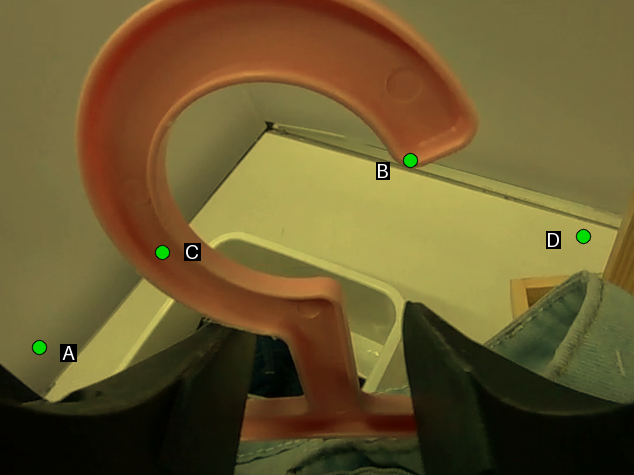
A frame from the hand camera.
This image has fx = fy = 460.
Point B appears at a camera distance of 9.4 cm.
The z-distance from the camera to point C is 10.0 cm.
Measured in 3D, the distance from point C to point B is 5.6 cm.
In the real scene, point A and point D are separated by 86.1 cm, point to point.
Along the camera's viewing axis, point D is 60.7 cm out.
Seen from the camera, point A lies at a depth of 77.2 cm.
